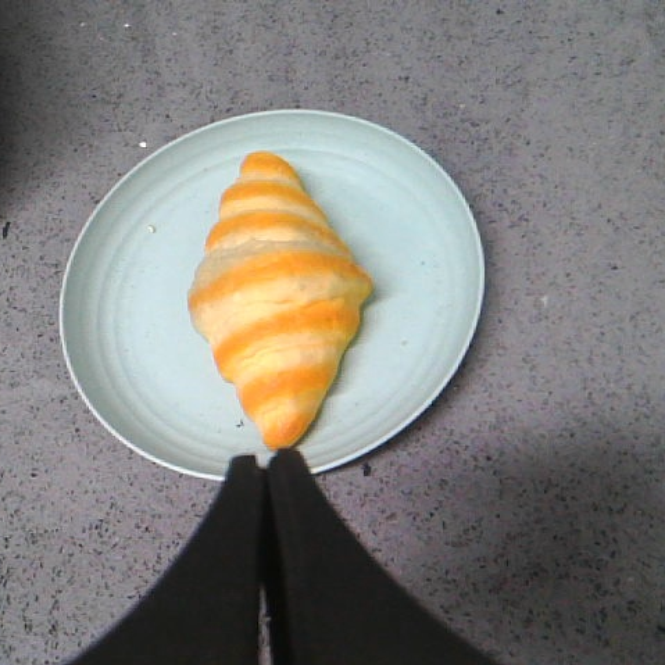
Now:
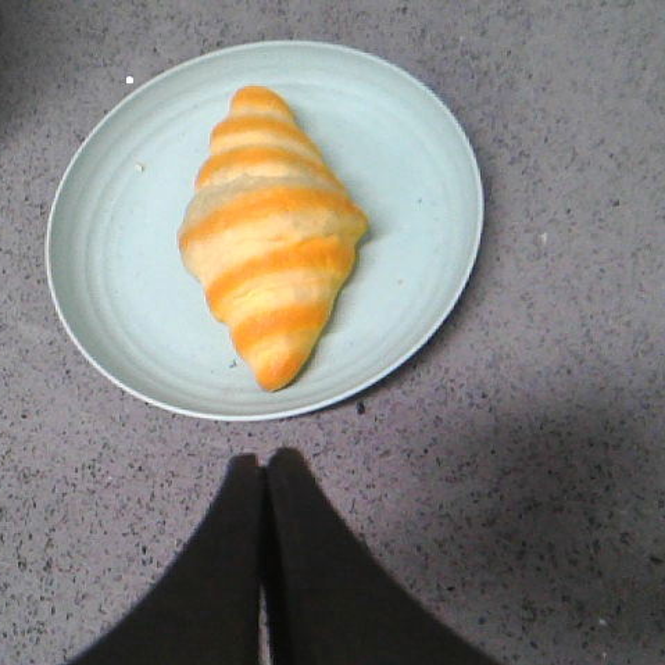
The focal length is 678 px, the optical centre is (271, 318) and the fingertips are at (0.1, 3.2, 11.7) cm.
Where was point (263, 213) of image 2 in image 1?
[270, 276]
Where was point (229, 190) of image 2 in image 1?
[238, 254]
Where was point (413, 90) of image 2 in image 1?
[414, 157]
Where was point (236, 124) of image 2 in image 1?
[245, 189]
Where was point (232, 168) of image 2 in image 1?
[241, 232]
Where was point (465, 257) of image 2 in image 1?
[468, 319]
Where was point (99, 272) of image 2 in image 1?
[110, 331]
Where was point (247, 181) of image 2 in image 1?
[256, 245]
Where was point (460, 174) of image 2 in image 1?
[461, 237]
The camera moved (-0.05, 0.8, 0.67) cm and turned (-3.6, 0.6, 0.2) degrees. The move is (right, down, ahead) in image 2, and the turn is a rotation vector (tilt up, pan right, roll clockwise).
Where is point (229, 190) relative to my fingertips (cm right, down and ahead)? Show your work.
In image 1: (238, 254)
Lens distortion: small
Without the rotation = (238, 254) rotated by (3.6, -0.6, -0.2) degrees = (230, 211)
Parallax in y = 211 − 190 = 21 px
Pixels from centre = 211 − 318 = -107 px
Depth = (focal length × move down − pixels from centre × move ahead) ÷ parallax = (678 × 0.8 − (-107) × 0.67) ÷ 21 = (542.4 − (-71.69)) ÷ 21 = 614.09 ÷ 21 = 29.2 cm
Right of the camera = (x − centre x) × depth ÷ focal length = (229 − 271) × 29.2 ÷ 678 = -1.8 cm
Down from the camera = (y − centre y) × depth ÷ focal length = (190 − 318) × 29.2 ÷ 678 = -5.5 cm
Offset = (right, down, depth) − fingertips = (-1.8, -5.5, 29.2) − (0.1, 3.2, 11.7) = (-1.9, -8.7, 17.5) cm
Would closing now pinch that exact spot? no
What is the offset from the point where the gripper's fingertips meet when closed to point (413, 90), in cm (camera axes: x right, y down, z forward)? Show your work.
In image 1: (414, 157)
Lens distortion: small
Without the rotation = (414, 157) rotated by (3.6, -0.6, -0.2) degrees = (408, 111)
Parallax in y = 111 − 90 = 21 px
Pixels from centre = 111 − 318 = -207 px
Depth = (focal length × move down − pixels from centre × move ahead) ÷ parallax = (678 × 0.8 − (-207) × 0.67) ÷ 21 = (542.4 − (-138.69)) ÷ 21 = 681.09 ÷ 21 = 32.4 cm
Right of the camera = (x − centre x) × depth ÷ focal length = (413 − 271) × 32.4 ÷ 678 = 6.8 cm
Down from the camera = (y − centre y) × depth ÷ focal length = (90 − 318) × 32.4 ÷ 678 = -10.9 cm
Offset = (right, down, depth) − fingertips = (6.8, -10.9, 32.4) − (0.1, 3.2, 11.7) = (6.7, -14.1, 20.7) cm
Would closing now pinch that exact spot? no
